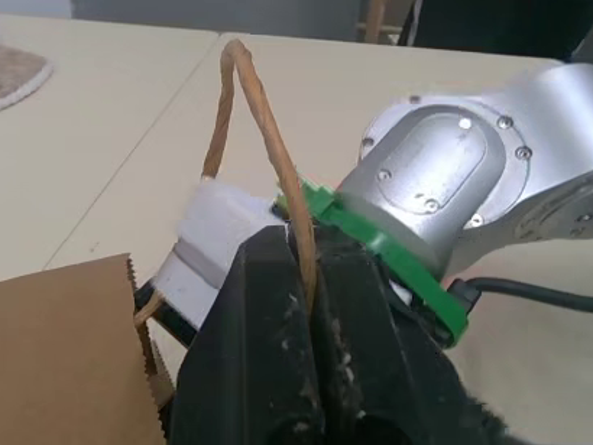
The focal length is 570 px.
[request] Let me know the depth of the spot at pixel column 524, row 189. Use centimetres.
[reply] 18.5cm
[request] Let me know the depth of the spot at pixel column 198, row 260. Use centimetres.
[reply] 13.8cm
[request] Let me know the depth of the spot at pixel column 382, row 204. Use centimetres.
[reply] 17.5cm
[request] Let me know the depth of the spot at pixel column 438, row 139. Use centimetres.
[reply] 18.5cm
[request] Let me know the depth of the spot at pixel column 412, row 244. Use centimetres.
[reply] 17.2cm
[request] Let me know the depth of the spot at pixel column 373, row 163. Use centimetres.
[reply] 18.5cm
